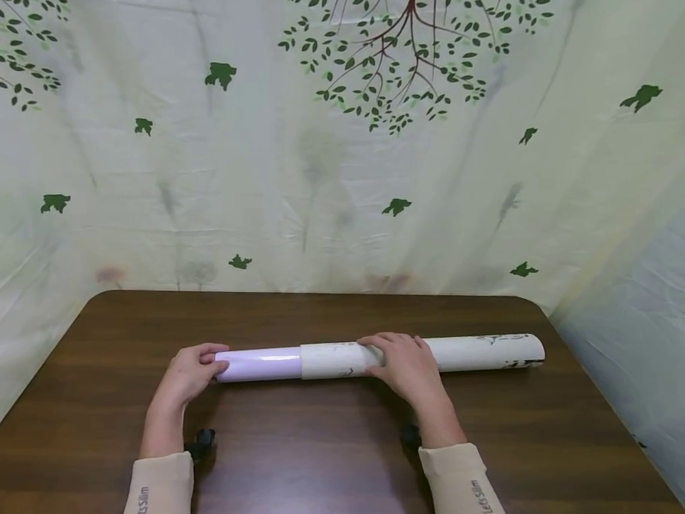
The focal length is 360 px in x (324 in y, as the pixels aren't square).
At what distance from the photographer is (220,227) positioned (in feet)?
2.220

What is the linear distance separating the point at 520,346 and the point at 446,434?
27.0 cm

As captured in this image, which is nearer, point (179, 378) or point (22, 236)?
point (179, 378)

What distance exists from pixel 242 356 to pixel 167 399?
153 mm

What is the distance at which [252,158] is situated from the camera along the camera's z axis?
585 mm

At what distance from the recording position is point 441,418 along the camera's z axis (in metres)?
0.478

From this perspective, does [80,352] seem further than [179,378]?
Yes

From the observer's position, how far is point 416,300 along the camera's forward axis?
0.838m

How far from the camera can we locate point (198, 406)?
56.6 cm

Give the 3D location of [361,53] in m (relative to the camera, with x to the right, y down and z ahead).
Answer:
(0.024, -0.296, 0.471)

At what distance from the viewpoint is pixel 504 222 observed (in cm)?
71.9

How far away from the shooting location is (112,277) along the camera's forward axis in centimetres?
75.6

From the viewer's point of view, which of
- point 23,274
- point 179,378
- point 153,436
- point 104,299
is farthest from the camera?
point 104,299

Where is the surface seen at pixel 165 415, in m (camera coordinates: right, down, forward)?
(-0.227, 0.226, 0.441)

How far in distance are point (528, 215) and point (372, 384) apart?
1.494 feet

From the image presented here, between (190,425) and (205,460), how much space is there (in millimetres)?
66

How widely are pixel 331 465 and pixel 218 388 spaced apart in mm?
225

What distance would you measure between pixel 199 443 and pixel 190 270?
1.281 ft

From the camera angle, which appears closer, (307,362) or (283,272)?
(307,362)

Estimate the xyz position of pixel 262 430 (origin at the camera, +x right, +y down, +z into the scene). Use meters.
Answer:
(-0.126, 0.303, 0.552)

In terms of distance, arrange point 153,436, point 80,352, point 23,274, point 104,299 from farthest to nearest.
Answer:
point 104,299, point 80,352, point 23,274, point 153,436

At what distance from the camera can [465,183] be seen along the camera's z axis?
25.86 inches

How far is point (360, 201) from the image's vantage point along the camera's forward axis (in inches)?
25.64
